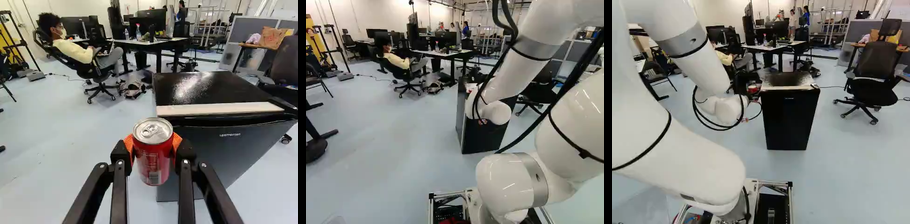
<question>What is the true 3D distance from point (246, 110) to the bag @ (133, 89)? Report lengths in centimeters. Just the number.</question>
<answer>188</answer>
<question>Compute the depth of the bag @ (133, 89) in camera coordinates. Report lengths in centimeters. Just the number.</question>
<answer>205</answer>
<question>How far is the red drink can @ (152, 161) from the fridge @ (223, 151)? Report lengths in centimeters. Just the number.</question>
<answer>39</answer>
<question>Between point (102, 18) and point (148, 180), what's the distance? Report lengths in centimeters. Just the number.</question>
<answer>770</answer>
<question>Looking at this photo, what's the depth of the fridge @ (223, 151)? Report lengths in centimeters. Just the number.</question>
<answer>42</answer>
